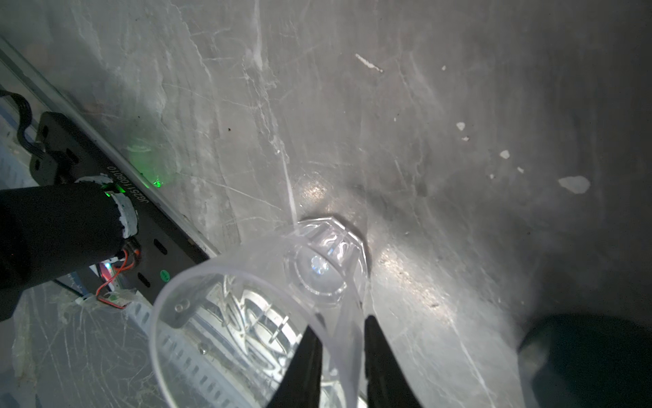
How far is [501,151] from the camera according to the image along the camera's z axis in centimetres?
12.2

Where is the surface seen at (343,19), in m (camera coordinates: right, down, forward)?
(0.004, -0.095, 0.130)

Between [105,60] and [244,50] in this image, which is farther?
[105,60]

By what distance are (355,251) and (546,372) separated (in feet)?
0.386

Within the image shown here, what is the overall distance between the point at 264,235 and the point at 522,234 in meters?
0.163

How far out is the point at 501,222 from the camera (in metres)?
0.128

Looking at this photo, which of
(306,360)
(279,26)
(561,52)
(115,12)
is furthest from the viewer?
(115,12)

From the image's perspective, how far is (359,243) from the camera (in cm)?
15.2

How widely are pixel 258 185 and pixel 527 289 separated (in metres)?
0.179

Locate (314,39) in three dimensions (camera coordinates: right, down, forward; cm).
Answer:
(-1.3, -8.8, 13.6)

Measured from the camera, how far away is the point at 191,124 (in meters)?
0.169

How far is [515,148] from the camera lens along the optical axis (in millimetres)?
120

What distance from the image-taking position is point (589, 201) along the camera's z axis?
11.6cm

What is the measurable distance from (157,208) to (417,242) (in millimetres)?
208

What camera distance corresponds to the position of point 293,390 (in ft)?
0.203

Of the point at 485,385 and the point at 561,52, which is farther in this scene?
the point at 485,385

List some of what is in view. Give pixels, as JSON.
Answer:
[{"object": "dark green mug", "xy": [582, 360]}, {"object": "clear glass", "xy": [268, 310]}]

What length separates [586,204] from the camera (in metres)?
0.117
